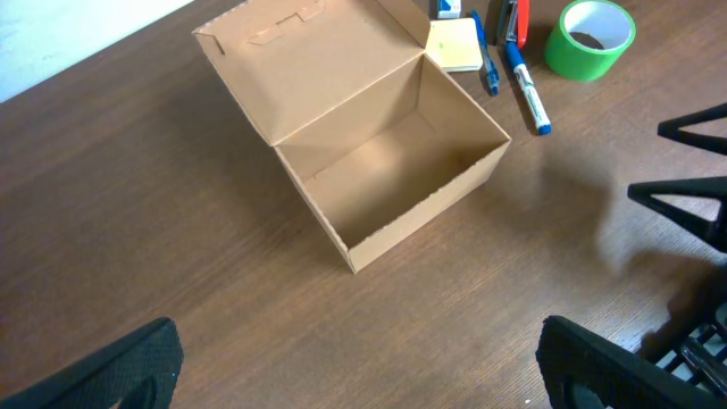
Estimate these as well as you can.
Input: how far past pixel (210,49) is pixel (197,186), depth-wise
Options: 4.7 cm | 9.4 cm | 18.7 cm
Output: 9.4 cm
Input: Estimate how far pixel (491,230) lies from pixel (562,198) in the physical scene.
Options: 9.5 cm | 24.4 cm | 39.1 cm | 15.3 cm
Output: 9.5 cm
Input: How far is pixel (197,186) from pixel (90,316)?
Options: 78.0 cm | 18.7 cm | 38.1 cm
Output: 18.7 cm
